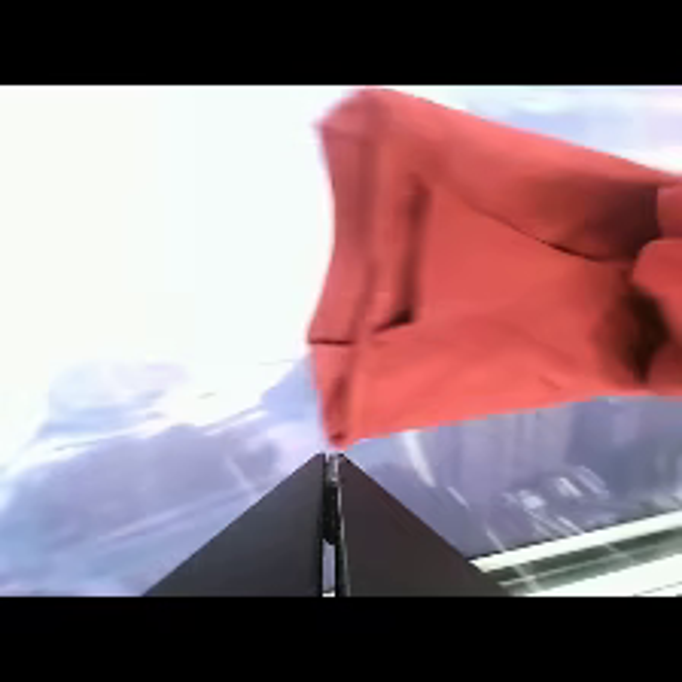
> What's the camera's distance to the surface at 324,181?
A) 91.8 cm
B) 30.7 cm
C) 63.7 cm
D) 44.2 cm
D) 44.2 cm
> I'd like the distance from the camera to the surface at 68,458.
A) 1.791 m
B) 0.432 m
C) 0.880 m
B) 0.432 m
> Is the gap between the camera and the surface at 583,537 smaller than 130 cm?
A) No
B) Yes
B) Yes
